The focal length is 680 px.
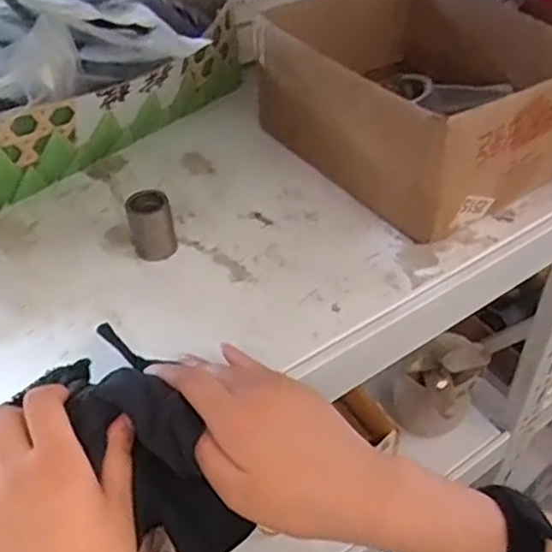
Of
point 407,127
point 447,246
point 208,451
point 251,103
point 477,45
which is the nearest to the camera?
point 208,451

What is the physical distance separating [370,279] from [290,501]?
201 millimetres

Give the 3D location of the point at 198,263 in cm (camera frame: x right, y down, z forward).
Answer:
(-5.9, -1.0, 52.8)

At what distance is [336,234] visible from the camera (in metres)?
0.536

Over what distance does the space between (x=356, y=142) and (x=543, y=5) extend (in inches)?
10.53

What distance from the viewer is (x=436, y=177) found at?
0.480 m

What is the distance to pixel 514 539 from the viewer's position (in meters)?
0.339

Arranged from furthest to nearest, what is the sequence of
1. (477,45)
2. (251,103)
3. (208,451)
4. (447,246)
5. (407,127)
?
1. (251,103)
2. (477,45)
3. (447,246)
4. (407,127)
5. (208,451)

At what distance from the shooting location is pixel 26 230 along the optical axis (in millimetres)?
550

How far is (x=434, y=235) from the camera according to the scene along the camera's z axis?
51.8 centimetres

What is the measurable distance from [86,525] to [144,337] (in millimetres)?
152

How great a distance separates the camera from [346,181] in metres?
0.555

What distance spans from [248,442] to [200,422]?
32 millimetres

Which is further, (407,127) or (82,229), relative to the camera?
(82,229)

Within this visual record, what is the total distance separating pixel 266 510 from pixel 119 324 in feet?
0.618

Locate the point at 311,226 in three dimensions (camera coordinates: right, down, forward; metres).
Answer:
(0.028, -0.039, 0.541)

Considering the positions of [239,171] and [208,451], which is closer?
[208,451]

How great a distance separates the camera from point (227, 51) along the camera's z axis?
25.59 inches

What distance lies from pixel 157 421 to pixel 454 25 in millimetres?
440

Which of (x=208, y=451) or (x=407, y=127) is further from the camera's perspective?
(x=407, y=127)

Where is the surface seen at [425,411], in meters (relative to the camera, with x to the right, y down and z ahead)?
(0.166, 0.149, 0.751)

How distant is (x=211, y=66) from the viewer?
63.5cm

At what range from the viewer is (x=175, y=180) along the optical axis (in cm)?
59.9
